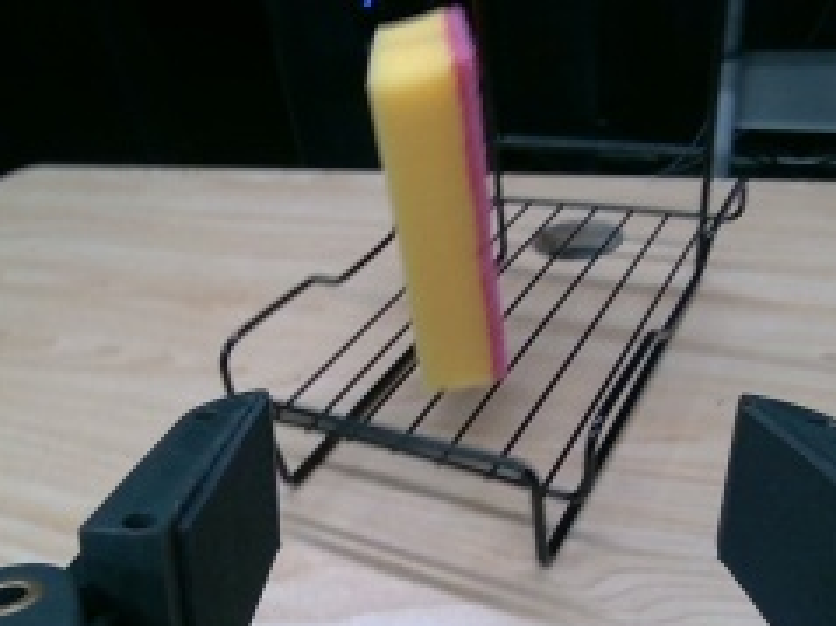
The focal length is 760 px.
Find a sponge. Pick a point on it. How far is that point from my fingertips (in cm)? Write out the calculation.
Where the fingertips would meet: at (499, 463), depth ~ 11.2 cm
Sponge: at (421, 57), depth ~ 21.4 cm
Forward = object depth - fingertip depth = 21.4 - 11.2 = 10.2 cm
Right of the fingertips ~ -1.4 cm
Down from the fingertips ~ -10.9 cm
Straight-line distance = sqrt(forward**2 + right**2 + down**2) = sqrt(10.2**2 + (-1.4)**2 + (-10.9)**2) = 15.0 cm
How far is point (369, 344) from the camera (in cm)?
37.2
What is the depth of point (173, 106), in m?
1.509
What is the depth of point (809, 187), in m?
0.430
